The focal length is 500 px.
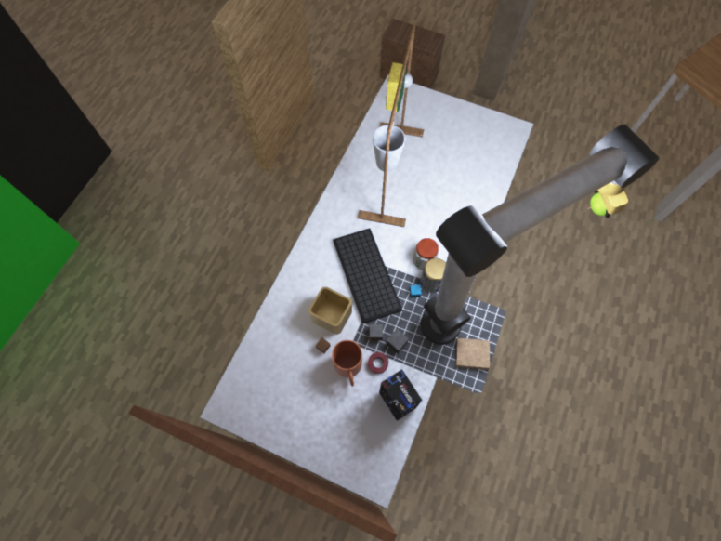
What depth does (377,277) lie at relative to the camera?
5.148 ft

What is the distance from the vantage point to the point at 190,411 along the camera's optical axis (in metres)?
2.121

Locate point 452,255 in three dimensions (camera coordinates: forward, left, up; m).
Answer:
(0.929, -0.171, 0.029)

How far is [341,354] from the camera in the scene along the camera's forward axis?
1489 mm

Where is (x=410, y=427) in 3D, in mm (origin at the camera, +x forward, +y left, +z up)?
(1412, -141, -442)

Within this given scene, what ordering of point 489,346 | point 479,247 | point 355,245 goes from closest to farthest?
point 479,247, point 489,346, point 355,245

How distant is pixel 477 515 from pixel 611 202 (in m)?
1.372

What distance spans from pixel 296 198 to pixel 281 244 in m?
0.268

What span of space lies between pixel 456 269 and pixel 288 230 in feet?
5.152

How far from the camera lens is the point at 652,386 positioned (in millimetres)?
2160

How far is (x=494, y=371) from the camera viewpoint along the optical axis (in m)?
2.186

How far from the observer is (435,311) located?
137.6 centimetres

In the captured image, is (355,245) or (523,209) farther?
(355,245)

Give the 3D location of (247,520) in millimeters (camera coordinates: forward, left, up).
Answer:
(1961, 442, -977)

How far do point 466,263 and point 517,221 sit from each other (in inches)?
5.30

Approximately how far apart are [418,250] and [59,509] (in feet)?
5.752

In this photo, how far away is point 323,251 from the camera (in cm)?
162.5

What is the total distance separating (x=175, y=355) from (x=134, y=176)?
1000 millimetres

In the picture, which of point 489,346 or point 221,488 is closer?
point 489,346

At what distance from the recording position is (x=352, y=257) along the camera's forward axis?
1.599m

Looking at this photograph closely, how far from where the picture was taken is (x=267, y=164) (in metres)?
2.537

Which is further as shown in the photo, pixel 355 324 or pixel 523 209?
pixel 355 324

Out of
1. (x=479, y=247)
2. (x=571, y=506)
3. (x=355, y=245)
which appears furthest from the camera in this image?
(x=571, y=506)
